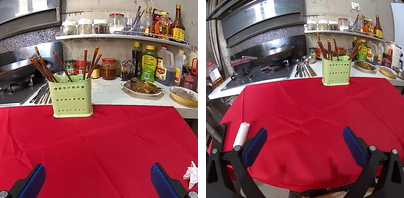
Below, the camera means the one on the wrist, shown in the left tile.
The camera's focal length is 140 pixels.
The 3D distance between the light green perforated utensil holder @ (72, 98) and the crumpled tissue @ (192, 174) comes to 16in.
In this image, the depth of the red tablecloth @ (95, 153) is roughly 13in.
The estimated depth of the light green perforated utensil holder @ (72, 98) from the camera is 18in.
The z-distance from the camera to point (89, 53) is 36in.
In this image, the depth of point (168, 152) is roughly 13in.
